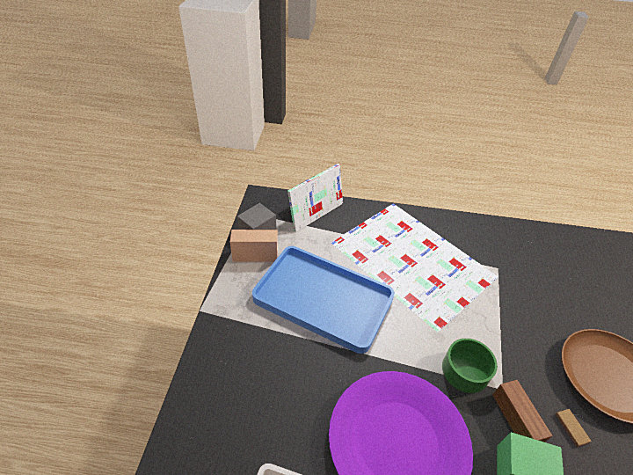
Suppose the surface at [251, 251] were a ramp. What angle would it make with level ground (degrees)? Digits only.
90
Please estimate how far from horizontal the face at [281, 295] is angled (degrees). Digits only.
0
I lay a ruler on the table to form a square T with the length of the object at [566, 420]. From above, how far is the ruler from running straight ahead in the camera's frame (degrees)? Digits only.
74
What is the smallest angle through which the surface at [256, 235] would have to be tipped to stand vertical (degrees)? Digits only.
90
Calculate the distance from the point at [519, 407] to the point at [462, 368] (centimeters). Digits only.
10.9
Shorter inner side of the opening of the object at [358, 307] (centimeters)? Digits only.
14.2
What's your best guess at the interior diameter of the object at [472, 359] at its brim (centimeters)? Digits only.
7.5
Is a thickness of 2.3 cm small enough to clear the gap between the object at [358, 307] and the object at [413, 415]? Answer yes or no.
yes
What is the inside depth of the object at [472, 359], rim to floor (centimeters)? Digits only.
3.7
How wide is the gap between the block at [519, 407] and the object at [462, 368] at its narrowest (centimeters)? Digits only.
1.5
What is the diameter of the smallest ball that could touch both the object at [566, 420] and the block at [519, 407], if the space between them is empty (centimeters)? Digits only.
5.3
